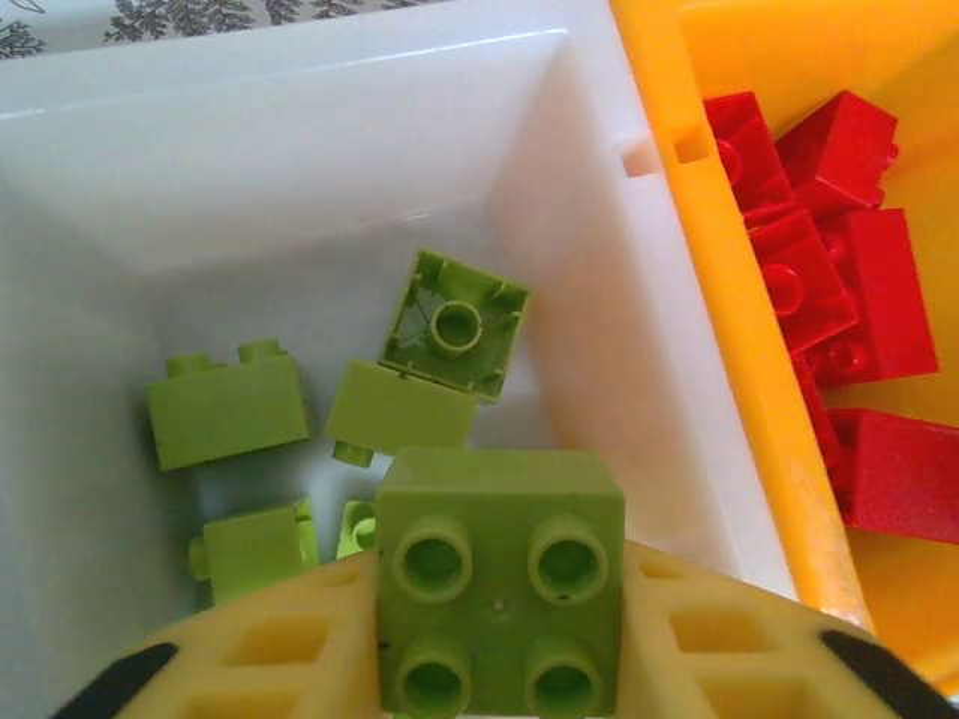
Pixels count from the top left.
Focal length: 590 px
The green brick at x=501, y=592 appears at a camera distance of 2.9 inches.
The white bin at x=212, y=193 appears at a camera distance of 4.7 inches.
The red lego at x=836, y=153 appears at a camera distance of 6.4 inches.
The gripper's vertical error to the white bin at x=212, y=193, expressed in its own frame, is 2.0 inches up.
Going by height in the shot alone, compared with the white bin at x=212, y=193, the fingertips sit lower.
